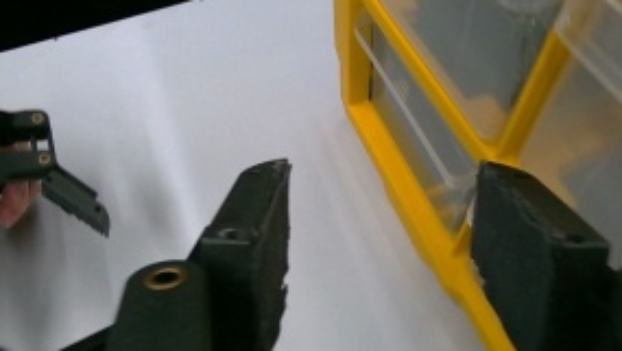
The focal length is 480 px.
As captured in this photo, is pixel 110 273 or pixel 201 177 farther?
pixel 201 177

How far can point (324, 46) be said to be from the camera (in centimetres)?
38.6

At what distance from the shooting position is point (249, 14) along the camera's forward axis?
41.4 cm

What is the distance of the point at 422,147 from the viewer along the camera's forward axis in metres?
0.26

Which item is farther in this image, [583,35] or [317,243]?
[317,243]

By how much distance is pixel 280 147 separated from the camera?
338mm

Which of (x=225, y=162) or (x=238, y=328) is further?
(x=225, y=162)

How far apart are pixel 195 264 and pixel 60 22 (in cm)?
102.2

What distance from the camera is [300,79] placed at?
36.9 cm

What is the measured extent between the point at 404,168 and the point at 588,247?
0.22 metres

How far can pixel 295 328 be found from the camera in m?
0.27

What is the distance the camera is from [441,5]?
0.20 m

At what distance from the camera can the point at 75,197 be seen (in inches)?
9.50

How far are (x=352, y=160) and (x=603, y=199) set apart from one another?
19.5cm

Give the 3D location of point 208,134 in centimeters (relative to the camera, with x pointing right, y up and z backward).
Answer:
(-7.4, 3.0, -34.8)

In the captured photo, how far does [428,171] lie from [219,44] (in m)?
0.22

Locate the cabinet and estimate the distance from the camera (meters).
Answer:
(441, 171), 0.242 meters

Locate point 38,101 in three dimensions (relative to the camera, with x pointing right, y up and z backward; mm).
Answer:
(-211, 58, -376)
